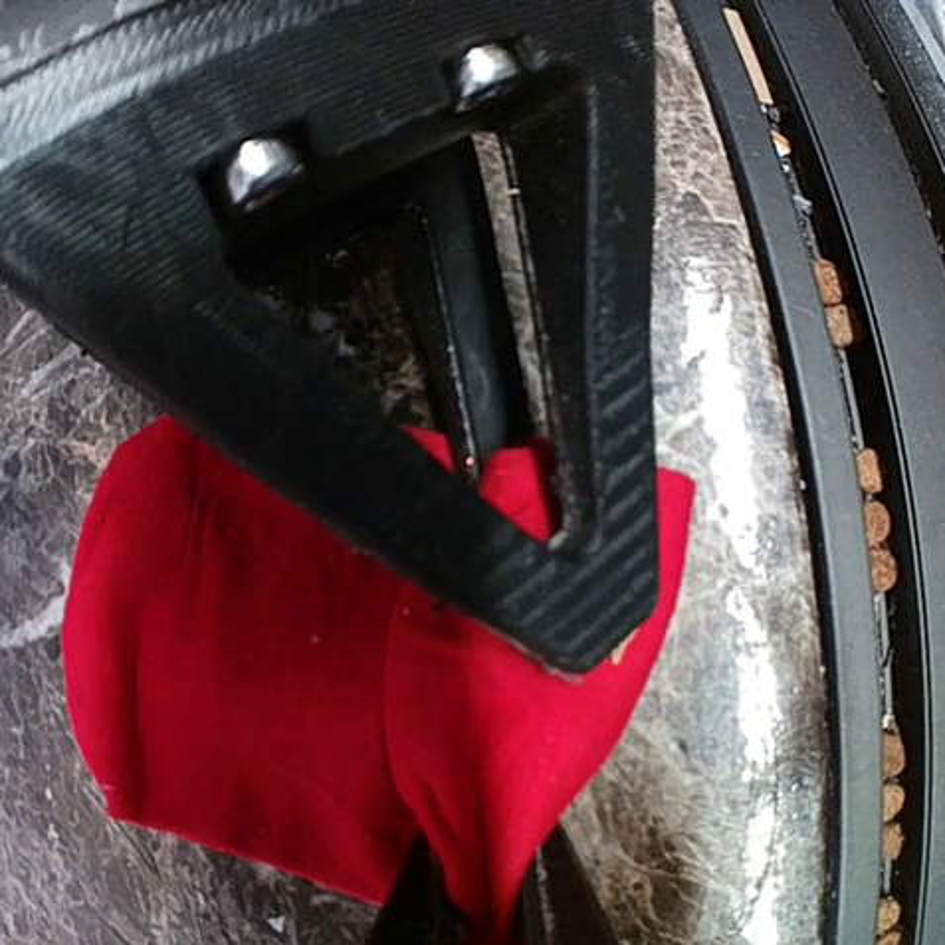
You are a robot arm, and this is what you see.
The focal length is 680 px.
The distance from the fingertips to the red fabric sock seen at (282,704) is 0.039 m.
